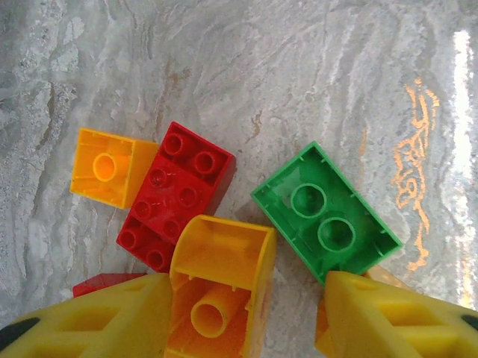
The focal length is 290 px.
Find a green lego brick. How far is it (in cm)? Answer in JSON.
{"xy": [326, 220], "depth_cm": 10.7}
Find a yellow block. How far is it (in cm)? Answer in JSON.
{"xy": [112, 163], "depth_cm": 13.8}
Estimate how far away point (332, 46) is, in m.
0.125
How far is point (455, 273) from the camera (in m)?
0.115
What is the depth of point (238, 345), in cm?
10.1
